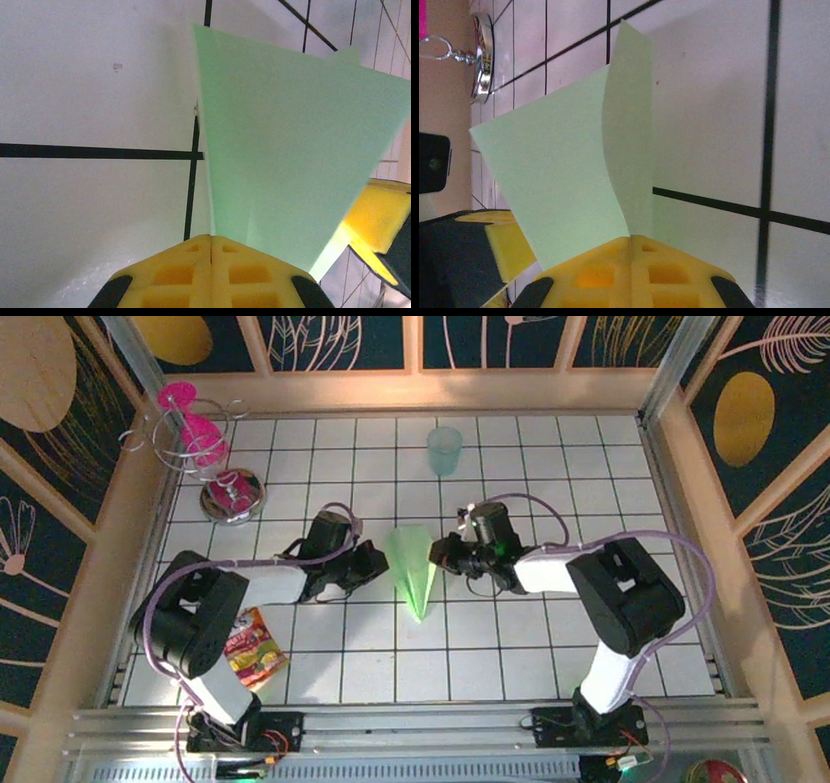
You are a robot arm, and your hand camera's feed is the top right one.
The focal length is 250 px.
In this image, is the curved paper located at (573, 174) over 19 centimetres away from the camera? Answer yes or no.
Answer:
no
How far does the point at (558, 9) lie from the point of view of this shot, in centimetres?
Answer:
21.9 centimetres
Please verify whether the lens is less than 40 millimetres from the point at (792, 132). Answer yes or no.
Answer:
no
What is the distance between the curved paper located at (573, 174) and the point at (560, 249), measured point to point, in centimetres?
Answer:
4.4 centimetres
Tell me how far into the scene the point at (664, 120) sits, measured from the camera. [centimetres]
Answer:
12.9 centimetres
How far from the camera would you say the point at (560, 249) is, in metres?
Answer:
0.135 metres
